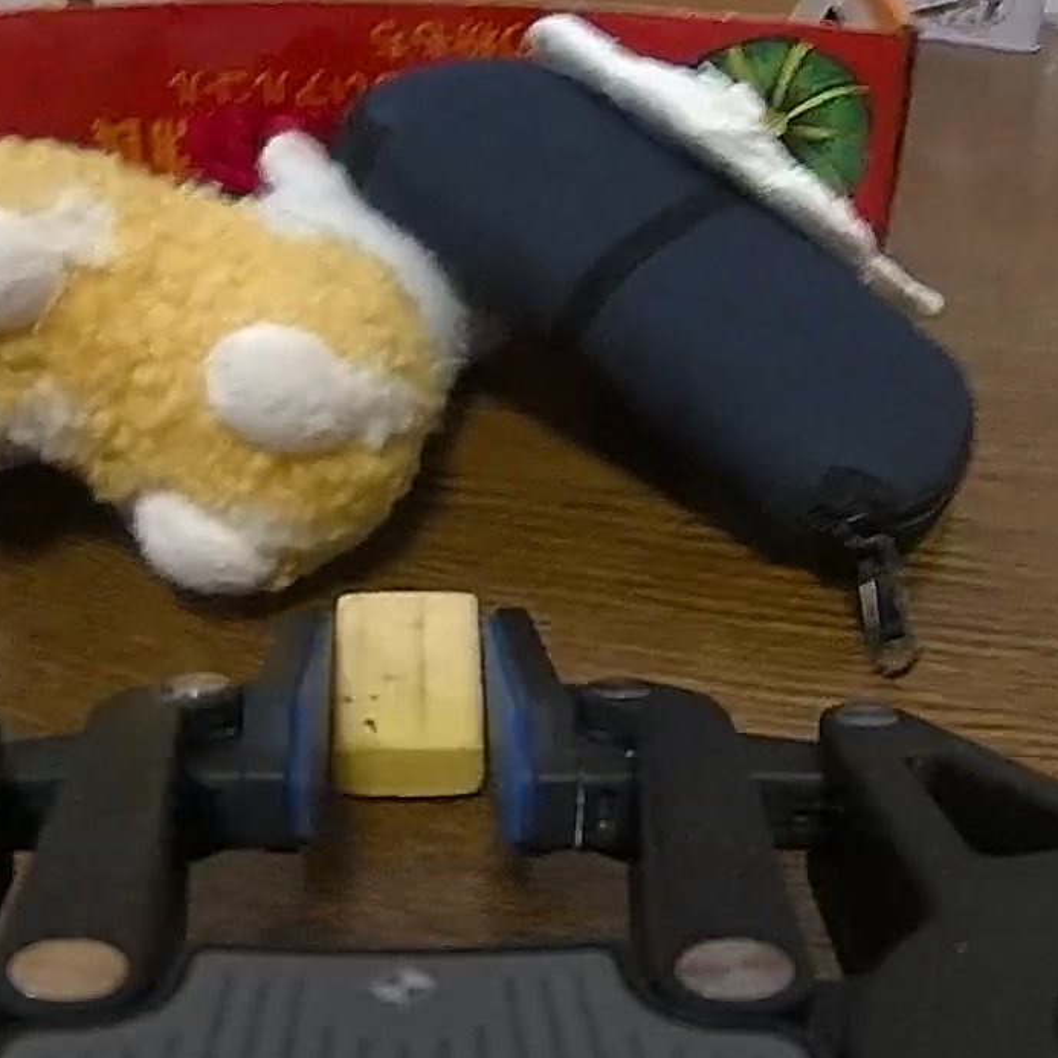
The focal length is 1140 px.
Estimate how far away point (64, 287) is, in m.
0.169
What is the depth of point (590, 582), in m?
0.198
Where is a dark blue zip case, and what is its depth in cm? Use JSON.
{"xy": [681, 307], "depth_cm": 19.8}
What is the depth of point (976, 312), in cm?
28.1
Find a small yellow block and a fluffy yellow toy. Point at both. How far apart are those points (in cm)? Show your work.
Small yellow block: at (408, 692), depth ≈ 12.2 cm
Fluffy yellow toy: at (144, 368), depth ≈ 17.1 cm
Difference across the image ≈ 5.4 cm
Depth difference = 17.1 - 12.2 = 4.9 cm
Distance = √(difference across the image² + depth difference²) = √(5.4² + 4.9²) = 7.3 cm
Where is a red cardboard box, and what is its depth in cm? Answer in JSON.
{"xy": [388, 29], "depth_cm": 29.8}
